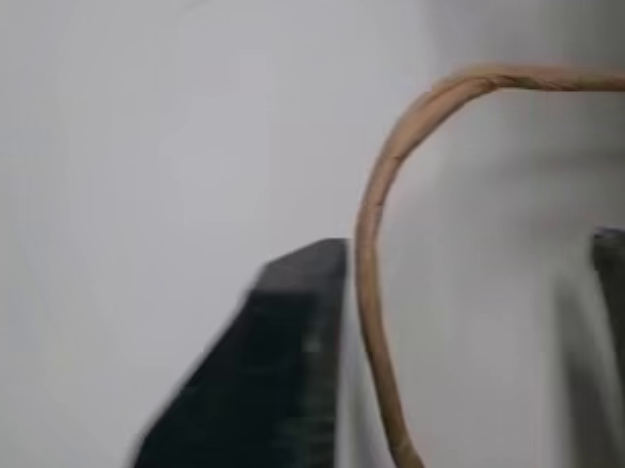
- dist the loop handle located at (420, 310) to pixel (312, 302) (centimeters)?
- From the loop handle located at (420, 310) to pixel (312, 302) it is 3.1 cm.
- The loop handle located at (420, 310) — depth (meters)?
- The loop handle located at (420, 310) sits 0.105 m from the camera.
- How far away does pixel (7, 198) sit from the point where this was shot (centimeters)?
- The camera sees pixel (7, 198) at a depth of 11.1 cm.
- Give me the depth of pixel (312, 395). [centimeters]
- Pixel (312, 395) is at a depth of 7.1 cm.
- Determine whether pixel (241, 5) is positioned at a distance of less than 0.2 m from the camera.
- Yep.
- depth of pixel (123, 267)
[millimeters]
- In this image, the depth of pixel (123, 267) is roughly 107 mm.
